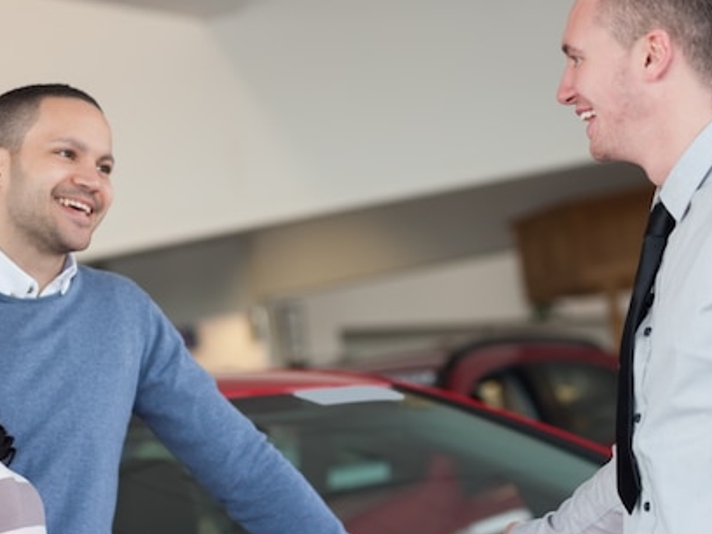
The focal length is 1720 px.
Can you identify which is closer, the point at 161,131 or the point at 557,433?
the point at 557,433

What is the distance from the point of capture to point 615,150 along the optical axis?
2068mm

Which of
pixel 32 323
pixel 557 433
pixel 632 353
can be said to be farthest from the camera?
pixel 557 433

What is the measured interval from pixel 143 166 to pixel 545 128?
230cm

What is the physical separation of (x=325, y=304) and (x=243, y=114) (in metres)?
12.8

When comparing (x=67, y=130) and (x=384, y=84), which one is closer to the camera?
(x=67, y=130)

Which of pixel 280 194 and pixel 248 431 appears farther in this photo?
pixel 280 194

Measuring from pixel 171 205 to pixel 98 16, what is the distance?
1042 millimetres

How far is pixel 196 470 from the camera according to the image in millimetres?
2986

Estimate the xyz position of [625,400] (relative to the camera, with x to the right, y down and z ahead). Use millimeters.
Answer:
(321, 159, 2054)

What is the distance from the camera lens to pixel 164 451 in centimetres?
344

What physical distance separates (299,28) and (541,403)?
235 centimetres

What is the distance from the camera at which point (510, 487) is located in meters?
3.58

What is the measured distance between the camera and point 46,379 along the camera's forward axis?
2619 millimetres

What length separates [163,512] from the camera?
11.1 feet

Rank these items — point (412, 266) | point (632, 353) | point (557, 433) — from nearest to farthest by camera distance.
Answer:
point (632, 353), point (557, 433), point (412, 266)

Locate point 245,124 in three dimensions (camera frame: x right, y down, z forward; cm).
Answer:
(-55, -71, 850)

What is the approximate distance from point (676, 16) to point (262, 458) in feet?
4.22

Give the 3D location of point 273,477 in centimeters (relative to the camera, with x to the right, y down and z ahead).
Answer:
(-14, 37, 299)

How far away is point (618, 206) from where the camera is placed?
12.2 meters

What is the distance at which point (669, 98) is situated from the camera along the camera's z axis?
6.61 feet

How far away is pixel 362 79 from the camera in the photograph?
804cm

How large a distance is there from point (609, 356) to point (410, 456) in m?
3.97
